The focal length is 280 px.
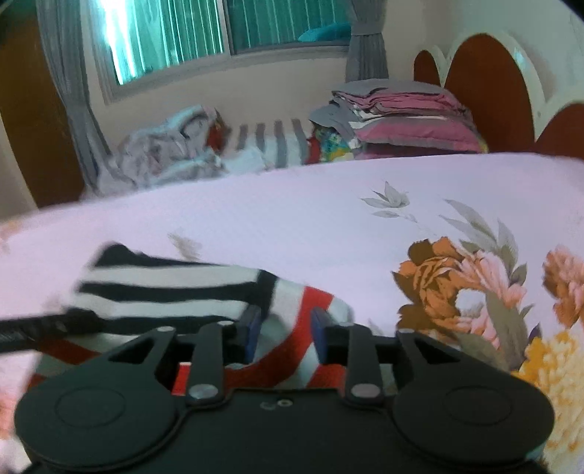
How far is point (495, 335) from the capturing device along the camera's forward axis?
0.162m

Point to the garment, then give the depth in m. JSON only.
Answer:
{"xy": [174, 288], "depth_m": 0.180}

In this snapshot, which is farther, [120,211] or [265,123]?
[265,123]

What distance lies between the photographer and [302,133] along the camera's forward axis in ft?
4.477

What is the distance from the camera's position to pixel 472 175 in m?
0.329

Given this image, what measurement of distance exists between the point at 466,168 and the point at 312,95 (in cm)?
143.8

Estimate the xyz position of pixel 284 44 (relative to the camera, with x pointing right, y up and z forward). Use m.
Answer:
(-0.043, 1.195, 1.407)

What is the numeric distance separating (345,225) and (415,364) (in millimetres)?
224

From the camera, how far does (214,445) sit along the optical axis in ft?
0.126

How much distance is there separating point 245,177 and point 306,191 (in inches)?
3.89

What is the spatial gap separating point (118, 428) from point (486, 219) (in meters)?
0.348

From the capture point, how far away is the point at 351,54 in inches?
54.05

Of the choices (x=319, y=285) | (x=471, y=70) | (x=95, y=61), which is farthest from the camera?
(x=95, y=61)

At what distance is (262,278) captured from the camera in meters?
0.196

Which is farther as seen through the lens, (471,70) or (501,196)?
(471,70)

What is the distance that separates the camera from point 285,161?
1115 mm

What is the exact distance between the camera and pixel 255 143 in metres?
1.314

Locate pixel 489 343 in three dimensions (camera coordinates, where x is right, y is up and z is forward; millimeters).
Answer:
(152, -79, 159)
